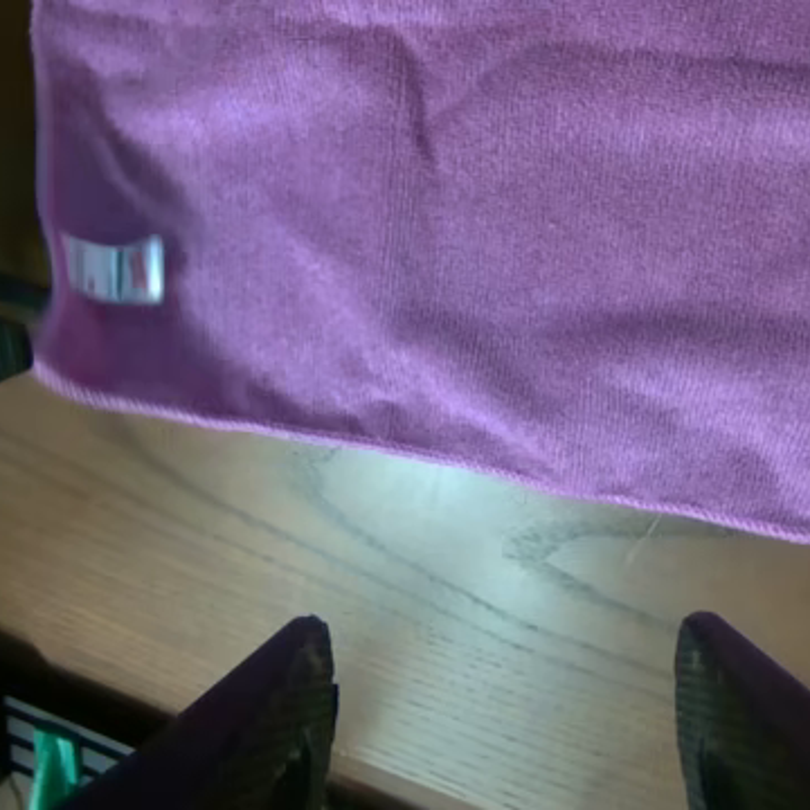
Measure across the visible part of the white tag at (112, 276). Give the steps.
True size ≈ 2.1 cm
Edges: (112, 301), (114, 245)
Apparent size = √((114 - 112)² + (301 - 245)²) = 56 px
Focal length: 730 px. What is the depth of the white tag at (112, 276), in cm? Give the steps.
Depth = focal length × true size / apparent size = 730 × 2.1 / 56 = 27.4 cm
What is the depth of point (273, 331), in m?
0.27
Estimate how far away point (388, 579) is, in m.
0.29
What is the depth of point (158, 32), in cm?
23.9
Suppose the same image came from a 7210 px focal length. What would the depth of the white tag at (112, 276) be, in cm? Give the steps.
Depth = focal length × true size / apparent size = 7210 × 2.1 / 56 = 270.4 cm
